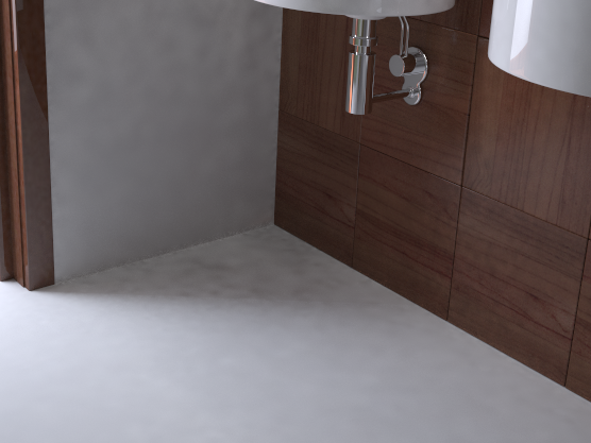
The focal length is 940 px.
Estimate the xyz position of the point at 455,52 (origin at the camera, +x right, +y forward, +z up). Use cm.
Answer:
(32, 187, 34)

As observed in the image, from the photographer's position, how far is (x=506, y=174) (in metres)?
1.83

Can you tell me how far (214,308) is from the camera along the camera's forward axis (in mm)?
2084

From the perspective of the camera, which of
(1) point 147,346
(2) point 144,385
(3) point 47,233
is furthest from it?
(3) point 47,233

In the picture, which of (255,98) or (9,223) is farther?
(255,98)

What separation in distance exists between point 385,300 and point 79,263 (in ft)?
2.28

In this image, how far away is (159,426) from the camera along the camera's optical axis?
66.6 inches

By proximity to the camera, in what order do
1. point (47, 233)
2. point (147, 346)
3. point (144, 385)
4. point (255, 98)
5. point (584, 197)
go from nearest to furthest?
point (584, 197), point (144, 385), point (147, 346), point (47, 233), point (255, 98)

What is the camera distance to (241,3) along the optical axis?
7.24 feet

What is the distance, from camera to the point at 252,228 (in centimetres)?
247

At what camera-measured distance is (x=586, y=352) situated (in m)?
1.77

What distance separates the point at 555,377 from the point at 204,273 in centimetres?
84

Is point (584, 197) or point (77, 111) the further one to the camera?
point (77, 111)

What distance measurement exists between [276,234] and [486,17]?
899mm

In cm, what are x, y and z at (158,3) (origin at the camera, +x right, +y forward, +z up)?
(-30, 207, 48)

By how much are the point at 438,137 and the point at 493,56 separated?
2.14 feet

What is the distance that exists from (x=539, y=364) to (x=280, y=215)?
0.86 meters

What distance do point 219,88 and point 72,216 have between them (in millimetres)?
450

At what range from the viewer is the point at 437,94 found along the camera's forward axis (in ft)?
6.33

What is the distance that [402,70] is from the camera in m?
1.92

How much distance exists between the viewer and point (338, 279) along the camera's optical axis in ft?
7.31

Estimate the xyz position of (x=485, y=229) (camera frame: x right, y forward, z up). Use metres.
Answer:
(0.39, 1.91, -0.02)

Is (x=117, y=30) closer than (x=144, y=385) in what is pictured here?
No
